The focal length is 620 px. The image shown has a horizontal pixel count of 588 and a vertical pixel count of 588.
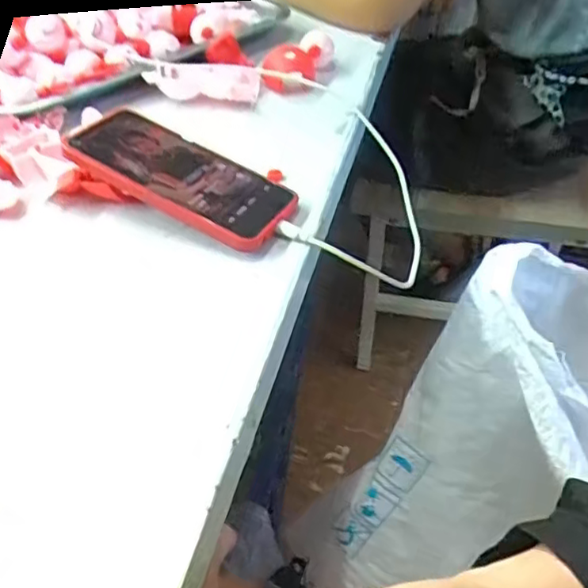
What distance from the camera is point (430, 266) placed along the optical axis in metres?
1.19

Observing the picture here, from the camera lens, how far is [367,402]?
118.6 cm

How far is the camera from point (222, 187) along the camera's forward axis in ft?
1.47

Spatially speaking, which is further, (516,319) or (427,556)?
(427,556)

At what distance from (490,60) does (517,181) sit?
0.847ft

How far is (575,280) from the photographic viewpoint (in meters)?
0.61

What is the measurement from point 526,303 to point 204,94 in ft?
1.26

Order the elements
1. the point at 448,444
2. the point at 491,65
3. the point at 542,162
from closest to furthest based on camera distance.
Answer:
1. the point at 448,444
2. the point at 491,65
3. the point at 542,162

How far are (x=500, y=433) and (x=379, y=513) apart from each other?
139 millimetres

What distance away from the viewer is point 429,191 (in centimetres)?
94.0

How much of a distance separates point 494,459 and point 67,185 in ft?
1.45

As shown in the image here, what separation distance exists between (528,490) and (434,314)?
1.757ft

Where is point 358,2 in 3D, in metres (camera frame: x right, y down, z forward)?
(0.073, -0.328, 0.700)

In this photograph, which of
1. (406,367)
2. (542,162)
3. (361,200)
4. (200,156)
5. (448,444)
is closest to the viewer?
(200,156)

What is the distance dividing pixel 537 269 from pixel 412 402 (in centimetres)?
17.8

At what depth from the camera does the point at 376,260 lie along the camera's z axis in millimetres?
1185

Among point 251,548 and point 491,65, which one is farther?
point 491,65

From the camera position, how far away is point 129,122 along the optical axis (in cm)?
47.8

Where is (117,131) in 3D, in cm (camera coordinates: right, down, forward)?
(-13.0, -12.0, 46.0)

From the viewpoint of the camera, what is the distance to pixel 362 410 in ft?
3.85

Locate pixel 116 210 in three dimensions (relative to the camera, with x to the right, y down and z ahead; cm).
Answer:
(-13.1, -6.2, 45.8)

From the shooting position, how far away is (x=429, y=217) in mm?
942
